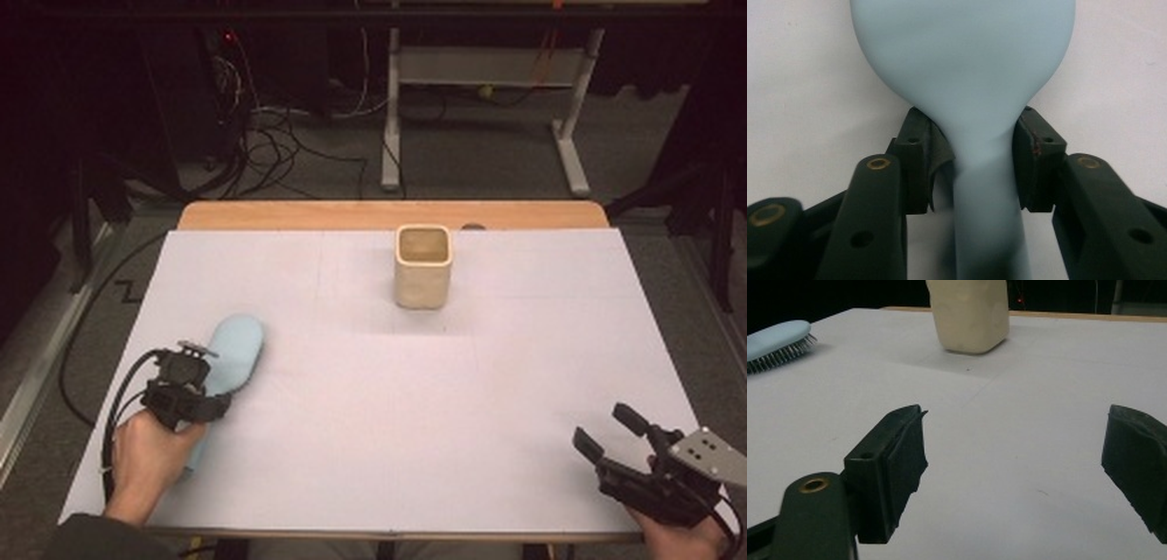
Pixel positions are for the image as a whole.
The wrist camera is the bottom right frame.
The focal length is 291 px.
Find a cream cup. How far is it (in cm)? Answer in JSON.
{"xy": [968, 303], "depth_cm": 33.1}
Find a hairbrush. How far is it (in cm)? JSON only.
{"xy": [765, 340], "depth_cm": 41.6}
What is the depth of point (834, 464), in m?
0.23
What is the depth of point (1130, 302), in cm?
155.7
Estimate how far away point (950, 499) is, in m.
0.18
